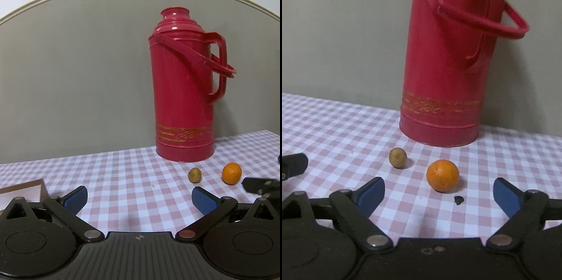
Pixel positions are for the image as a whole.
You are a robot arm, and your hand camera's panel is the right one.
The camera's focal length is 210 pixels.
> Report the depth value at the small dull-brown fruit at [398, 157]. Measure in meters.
0.269
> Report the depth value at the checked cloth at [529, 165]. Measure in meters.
0.326
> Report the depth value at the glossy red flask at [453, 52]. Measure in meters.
0.285
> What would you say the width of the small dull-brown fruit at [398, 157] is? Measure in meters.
0.026
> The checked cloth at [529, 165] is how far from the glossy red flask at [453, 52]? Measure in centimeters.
21.7
